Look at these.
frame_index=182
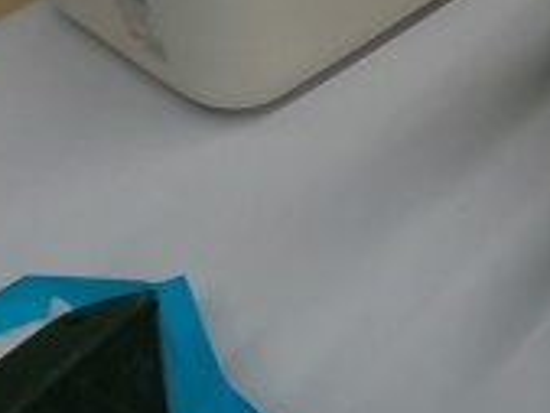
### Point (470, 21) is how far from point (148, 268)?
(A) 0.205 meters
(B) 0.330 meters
(A) 0.205 meters

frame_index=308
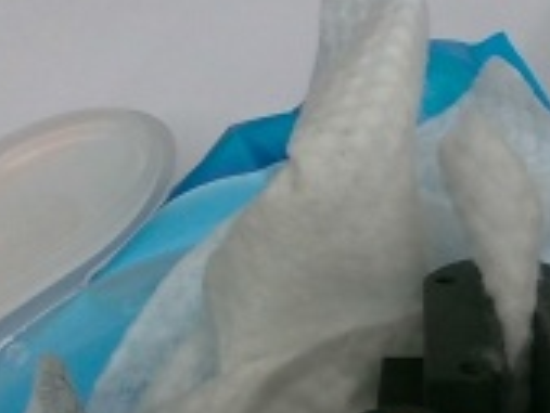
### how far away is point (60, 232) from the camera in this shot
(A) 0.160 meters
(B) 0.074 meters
(A) 0.160 meters

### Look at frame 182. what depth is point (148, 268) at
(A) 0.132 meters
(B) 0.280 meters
(B) 0.280 meters

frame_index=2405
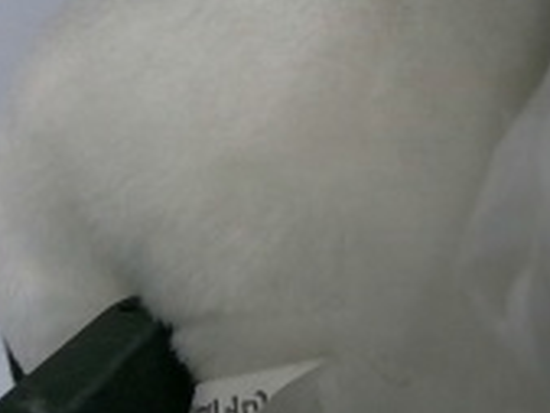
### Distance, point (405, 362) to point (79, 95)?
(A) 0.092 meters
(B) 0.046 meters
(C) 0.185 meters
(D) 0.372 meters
(B) 0.046 meters

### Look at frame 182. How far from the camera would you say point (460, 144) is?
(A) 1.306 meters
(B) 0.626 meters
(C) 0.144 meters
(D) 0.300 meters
(D) 0.300 meters

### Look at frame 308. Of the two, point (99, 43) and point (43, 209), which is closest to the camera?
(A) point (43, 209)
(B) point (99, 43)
(A) point (43, 209)

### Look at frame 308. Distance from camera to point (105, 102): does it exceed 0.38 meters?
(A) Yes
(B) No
(B) No

